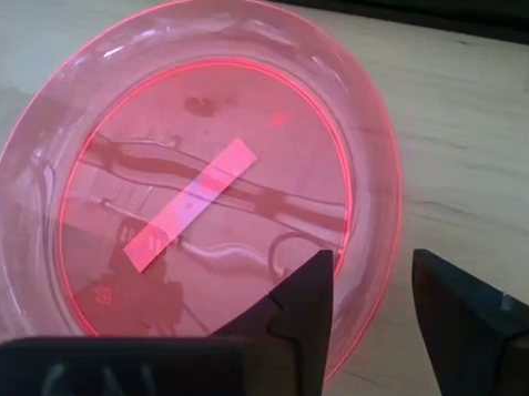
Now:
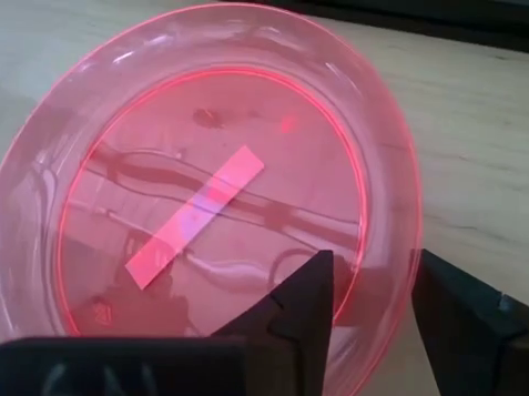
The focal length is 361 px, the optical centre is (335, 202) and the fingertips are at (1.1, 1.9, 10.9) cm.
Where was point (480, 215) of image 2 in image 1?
[443, 194]
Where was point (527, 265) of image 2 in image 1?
[483, 237]
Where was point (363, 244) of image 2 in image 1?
[348, 226]
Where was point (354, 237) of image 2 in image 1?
[341, 220]
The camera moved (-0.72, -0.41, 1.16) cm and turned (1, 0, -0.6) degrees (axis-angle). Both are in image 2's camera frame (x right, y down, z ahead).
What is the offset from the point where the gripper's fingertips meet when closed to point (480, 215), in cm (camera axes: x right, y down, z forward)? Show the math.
In image 1: (443, 194)
Lens distortion: small
With the camera's turn undone = (443, 194) rotated by (-1, 0, 0.6) degrees = (443, 201)
Parallax in x = 443 - 480 = -37 px
Pixels from centre = 443 - 335 = 108 px
Depth = (focal length × move right - pixels from centre × move ahead) / parallax = (361 × (-0.72) - 108 × 1.16) / (-37) = (-259.92 - 125.28) / (-37) = -385.2 / (-37) = 10.4 cm
Right of the camera = (x - centre x) × depth / focal length = (480 - 335) × 10.4 / 361 = 4.2 cm
Down from the camera = (y - centre y) × depth / focal length = (215 - 202) × 10.4 / 361 = 0.4 cm
From the fingertips = (right, down, depth) - fingertips = (4.2, 0.4, 10.4) - (1.1, 1.9, 10.9) = (3.1, -1.5, -0.5) cm
Between the fingers? maybe
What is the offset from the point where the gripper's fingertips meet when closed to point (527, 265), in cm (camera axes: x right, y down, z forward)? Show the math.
In image 1: (483, 237)
Lens distortion: small
With the camera's turn undone = (483, 237) rotated by (-1, 0, 0.6) degrees = (483, 245)
Parallax in x = 483 - 527 = -44 px
Pixels from centre = 483 - 335 = 148 px
Depth = (focal length × move right - pixels from centre × move ahead) / parallax = (361 × (-0.72) - 148 × 1.16) / (-44) = (-259.92 - 171.68) / (-44) = -431.6 / (-44) = 9.8 cm
Right of the camera = (x - centre x) × depth / focal length = (527 - 335) × 9.8 / 361 = 5.2 cm
Down from the camera = (y - centre y) × depth / focal length = (265 - 202) × 9.8 / 361 = 1.7 cm
From the fingertips = (right, down, depth) - fingertips = (5.2, 1.7, 9.8) - (1.1, 1.9, 10.9) = (4.1, -0.2, -1.1) cm
Between the fingers? maybe
